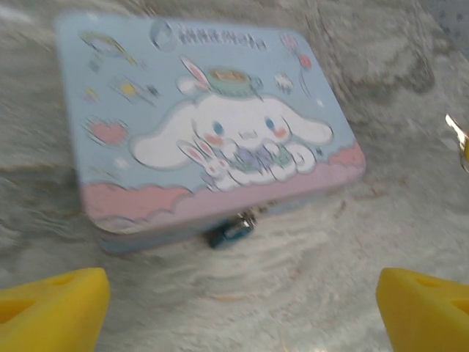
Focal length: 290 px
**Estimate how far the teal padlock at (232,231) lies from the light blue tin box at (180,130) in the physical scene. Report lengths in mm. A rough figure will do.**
Roughly 73 mm in a straight line.

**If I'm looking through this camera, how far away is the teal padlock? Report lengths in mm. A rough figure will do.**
Looks like 185 mm.

